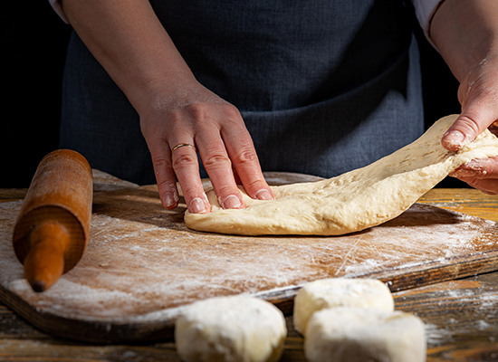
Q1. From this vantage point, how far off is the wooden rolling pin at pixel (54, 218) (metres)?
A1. About 0.538 metres.

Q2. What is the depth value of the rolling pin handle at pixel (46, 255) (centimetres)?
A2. About 50.7 centimetres.

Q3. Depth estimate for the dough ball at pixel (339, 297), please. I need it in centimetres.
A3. About 49.3 centimetres.

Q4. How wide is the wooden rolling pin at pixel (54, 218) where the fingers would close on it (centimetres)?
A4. About 5.6 centimetres.

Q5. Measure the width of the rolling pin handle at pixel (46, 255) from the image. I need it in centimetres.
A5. About 2.7 centimetres.

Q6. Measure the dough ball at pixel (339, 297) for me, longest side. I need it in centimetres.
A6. About 7.2 centimetres.

